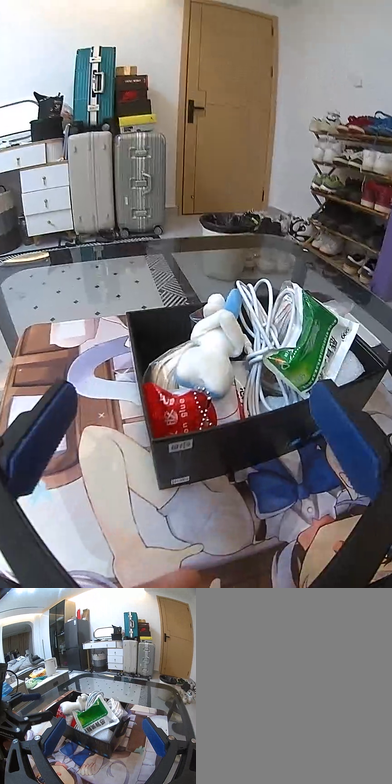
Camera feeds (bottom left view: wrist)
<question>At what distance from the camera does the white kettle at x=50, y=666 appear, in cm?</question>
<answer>It's 107.6cm away.</answer>
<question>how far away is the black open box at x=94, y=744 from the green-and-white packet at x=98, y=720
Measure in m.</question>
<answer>Roughly 0.047m in a straight line.</answer>
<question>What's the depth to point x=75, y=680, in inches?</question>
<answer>It's roughly 24.4in from the lens.</answer>
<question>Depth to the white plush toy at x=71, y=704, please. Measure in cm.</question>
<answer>The white plush toy at x=71, y=704 sits about 21.6cm away.</answer>
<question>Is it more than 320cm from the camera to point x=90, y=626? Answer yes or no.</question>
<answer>no</answer>
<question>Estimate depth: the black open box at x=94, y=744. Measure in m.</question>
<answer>It's roughly 0.143m from the lens.</answer>
